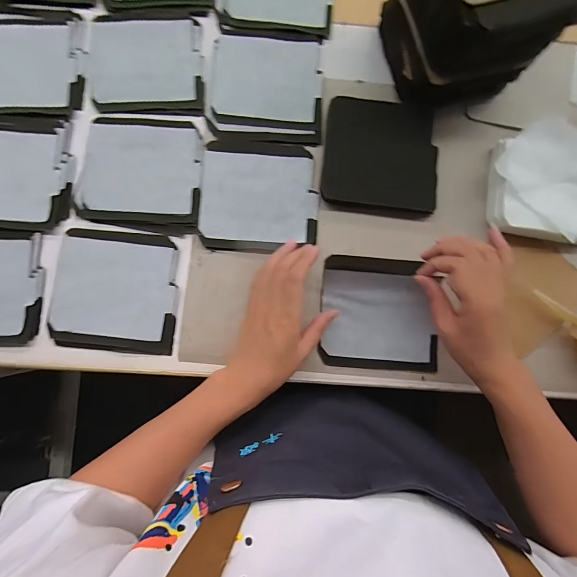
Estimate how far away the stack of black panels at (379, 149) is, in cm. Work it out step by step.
Edges: (378, 100), (378, 211)
Real span ≈ 13.5 cm
Span in pixels = 211 − 100 = 111 px
Focal length ≈ 320 px
Distance = focal length × real span / span in pixels = 320 × 13.5 / 111 = 38.9 cm
